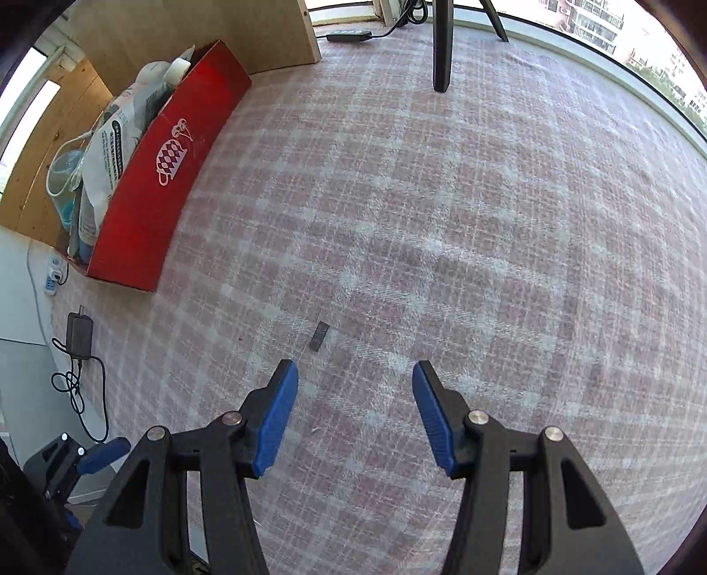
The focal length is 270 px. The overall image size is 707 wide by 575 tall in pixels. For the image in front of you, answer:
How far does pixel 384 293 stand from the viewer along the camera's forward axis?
17.6 cm

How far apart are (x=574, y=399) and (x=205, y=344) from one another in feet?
0.950

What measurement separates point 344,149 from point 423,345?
6.55 inches

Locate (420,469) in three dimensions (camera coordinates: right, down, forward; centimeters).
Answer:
(4.4, 11.5, 15.0)

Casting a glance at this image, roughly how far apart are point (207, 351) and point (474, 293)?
0.690 ft

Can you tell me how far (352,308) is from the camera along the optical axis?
17.9 centimetres

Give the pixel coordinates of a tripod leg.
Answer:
(443, 48)

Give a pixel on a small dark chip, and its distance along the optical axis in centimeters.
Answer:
(318, 335), 18.0 centimeters

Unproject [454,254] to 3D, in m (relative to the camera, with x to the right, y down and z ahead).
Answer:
(0.065, -0.027, 0.169)

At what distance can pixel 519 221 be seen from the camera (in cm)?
16.1

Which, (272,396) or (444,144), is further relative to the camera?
(444,144)

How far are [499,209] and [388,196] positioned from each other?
0.081 m

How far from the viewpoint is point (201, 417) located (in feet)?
0.637

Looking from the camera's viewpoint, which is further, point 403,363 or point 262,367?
point 262,367

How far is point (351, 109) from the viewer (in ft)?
0.698

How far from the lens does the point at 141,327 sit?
0.232 meters

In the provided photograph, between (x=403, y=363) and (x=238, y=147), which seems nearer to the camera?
(x=403, y=363)

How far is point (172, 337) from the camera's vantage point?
0.709 ft

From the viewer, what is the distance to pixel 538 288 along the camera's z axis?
5.97 inches
